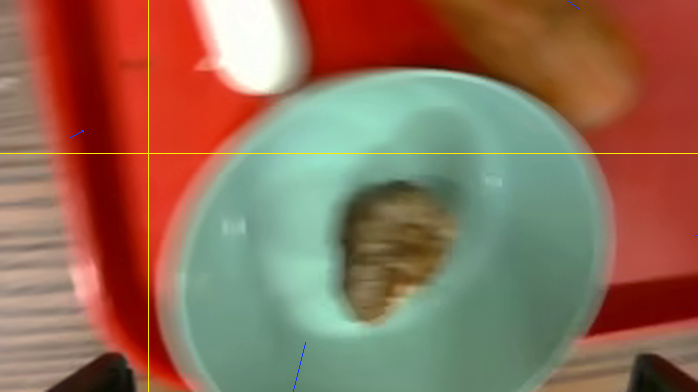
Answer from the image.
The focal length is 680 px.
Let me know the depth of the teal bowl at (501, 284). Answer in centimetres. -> 22.8 centimeters
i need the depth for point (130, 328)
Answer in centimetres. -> 21.7 centimeters
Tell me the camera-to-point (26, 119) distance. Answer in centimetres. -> 19.7 centimeters
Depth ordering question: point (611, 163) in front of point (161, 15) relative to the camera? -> Nope
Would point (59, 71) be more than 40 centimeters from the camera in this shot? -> Nope
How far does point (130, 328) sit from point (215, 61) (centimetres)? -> 8.8 centimeters
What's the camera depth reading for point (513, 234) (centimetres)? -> 22.2 centimeters
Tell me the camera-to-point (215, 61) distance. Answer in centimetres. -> 19.5 centimeters
